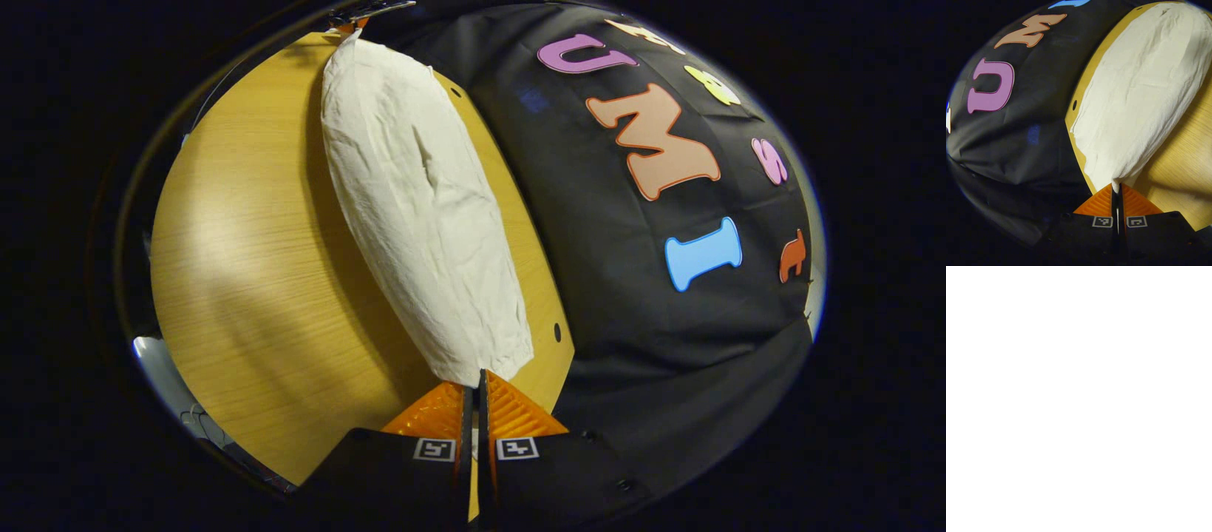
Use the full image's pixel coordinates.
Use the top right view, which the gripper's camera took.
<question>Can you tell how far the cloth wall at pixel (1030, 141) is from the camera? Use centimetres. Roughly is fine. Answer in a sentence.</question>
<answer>Relative to the camera, the cloth wall at pixel (1030, 141) sits at a depth of 65 centimetres.</answer>
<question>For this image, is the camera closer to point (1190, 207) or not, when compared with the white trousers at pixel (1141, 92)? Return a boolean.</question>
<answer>True</answer>
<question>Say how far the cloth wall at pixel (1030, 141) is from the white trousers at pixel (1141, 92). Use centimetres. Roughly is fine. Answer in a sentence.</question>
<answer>The cloth wall at pixel (1030, 141) and the white trousers at pixel (1141, 92) are 63 centimetres apart.</answer>
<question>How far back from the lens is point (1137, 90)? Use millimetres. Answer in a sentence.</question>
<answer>The depth of point (1137, 90) is 174 millimetres.</answer>
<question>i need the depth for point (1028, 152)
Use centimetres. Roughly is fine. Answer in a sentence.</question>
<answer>The depth of point (1028, 152) is 66 centimetres.</answer>
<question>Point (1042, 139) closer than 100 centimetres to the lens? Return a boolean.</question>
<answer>True</answer>
